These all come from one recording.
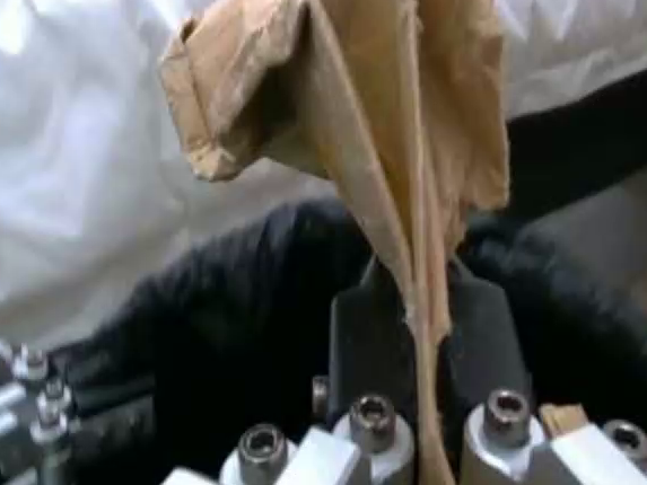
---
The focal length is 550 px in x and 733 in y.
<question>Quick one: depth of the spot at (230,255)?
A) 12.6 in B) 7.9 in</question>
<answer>B</answer>
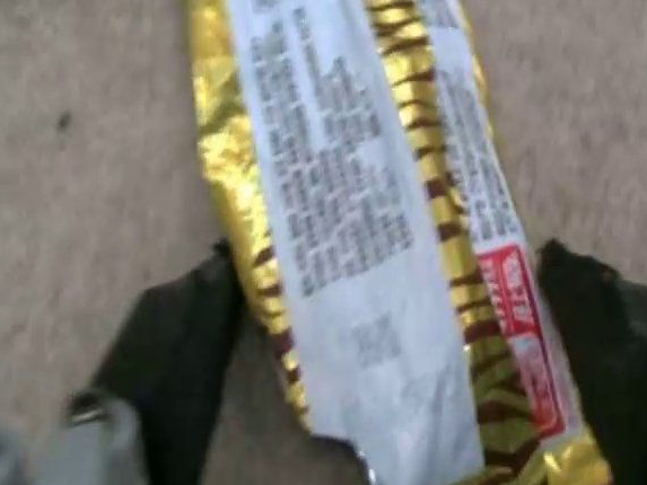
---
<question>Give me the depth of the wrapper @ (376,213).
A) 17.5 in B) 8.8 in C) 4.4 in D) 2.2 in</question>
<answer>C</answer>
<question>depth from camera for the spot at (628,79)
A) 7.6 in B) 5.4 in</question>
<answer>B</answer>
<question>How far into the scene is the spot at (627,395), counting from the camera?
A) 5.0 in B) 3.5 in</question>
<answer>B</answer>
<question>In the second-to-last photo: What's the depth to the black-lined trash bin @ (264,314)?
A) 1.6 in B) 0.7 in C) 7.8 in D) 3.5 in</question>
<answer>C</answer>
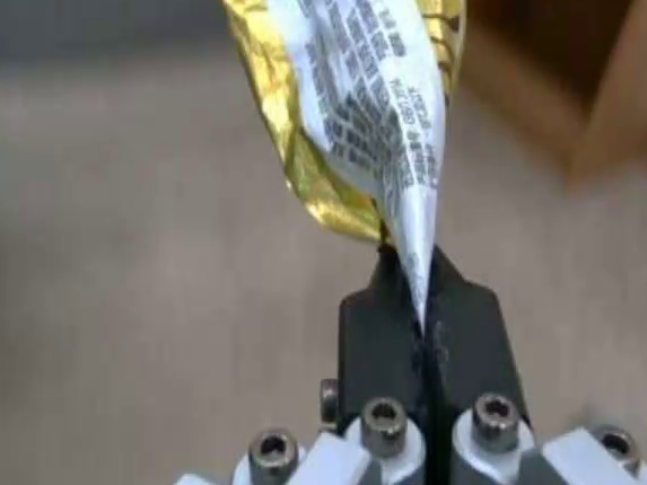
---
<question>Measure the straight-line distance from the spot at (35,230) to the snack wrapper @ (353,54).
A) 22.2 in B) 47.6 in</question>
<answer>A</answer>
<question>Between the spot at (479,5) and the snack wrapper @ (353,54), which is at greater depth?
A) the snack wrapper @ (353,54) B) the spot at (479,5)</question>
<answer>B</answer>
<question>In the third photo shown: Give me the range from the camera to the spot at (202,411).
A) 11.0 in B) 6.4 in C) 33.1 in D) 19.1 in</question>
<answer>D</answer>
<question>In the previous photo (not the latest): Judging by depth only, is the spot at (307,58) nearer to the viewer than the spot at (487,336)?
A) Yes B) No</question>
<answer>B</answer>
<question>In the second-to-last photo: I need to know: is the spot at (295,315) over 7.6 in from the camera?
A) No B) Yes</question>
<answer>A</answer>
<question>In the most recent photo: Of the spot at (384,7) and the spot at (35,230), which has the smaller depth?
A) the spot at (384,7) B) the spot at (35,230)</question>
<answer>A</answer>
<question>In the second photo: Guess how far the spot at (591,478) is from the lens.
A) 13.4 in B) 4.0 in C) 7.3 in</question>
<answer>B</answer>
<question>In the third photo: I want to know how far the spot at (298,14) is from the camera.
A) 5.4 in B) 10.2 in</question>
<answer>A</answer>
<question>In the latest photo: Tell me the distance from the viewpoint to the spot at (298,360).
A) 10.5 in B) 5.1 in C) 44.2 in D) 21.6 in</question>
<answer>D</answer>
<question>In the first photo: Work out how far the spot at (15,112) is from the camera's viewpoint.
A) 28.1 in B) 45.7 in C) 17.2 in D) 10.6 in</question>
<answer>C</answer>
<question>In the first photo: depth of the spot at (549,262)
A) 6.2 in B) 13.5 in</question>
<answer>A</answer>
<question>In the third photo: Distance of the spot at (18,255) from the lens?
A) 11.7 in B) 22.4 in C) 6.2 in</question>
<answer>B</answer>
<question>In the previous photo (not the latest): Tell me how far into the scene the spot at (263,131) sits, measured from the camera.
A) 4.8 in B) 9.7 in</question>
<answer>A</answer>
